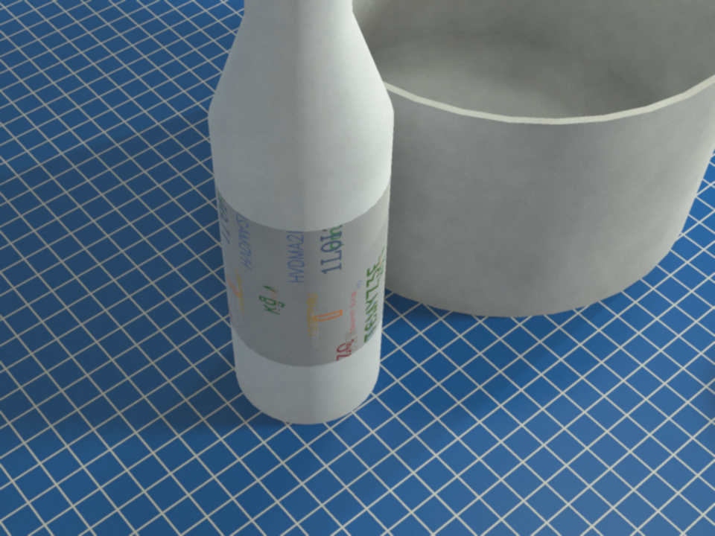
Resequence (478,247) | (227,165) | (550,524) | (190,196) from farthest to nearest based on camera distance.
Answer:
1. (190,196)
2. (478,247)
3. (550,524)
4. (227,165)

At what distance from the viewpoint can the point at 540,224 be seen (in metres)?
0.437

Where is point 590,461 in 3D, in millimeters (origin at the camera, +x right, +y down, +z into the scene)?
(91, 76, 439)

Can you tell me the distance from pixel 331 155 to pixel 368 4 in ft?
0.808

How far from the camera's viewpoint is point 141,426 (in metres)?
0.445

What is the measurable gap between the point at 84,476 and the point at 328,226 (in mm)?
151

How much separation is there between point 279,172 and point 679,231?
0.790 feet

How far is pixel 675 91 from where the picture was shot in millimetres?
547

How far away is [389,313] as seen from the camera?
48.5cm

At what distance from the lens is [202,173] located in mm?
537

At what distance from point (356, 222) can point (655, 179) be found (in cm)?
13.9

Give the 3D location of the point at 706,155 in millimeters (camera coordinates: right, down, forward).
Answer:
(144, -46, 462)

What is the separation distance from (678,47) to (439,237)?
0.574 feet

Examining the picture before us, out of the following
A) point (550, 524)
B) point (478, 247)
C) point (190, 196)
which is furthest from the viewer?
point (190, 196)

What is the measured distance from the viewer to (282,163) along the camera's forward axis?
0.339 meters

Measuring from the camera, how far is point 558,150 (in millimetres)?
405

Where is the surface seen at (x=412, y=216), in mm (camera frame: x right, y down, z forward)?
(22, -21, 448)

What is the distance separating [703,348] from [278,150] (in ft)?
0.755

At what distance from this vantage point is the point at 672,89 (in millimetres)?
549

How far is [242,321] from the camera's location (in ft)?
1.355

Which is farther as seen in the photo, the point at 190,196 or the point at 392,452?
the point at 190,196

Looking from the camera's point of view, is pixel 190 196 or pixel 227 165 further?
pixel 190 196

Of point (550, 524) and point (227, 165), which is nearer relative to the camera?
point (227, 165)
